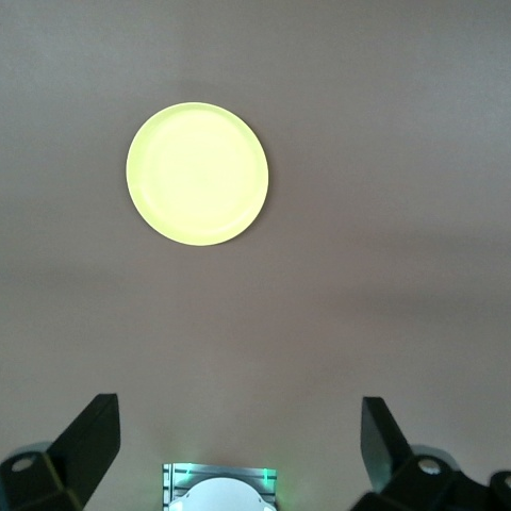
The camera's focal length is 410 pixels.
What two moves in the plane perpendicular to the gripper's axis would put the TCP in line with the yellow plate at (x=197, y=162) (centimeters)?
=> 8.4 centimeters to the left / 14.0 centimeters up.
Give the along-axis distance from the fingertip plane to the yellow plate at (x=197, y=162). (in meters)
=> 0.399 meters.
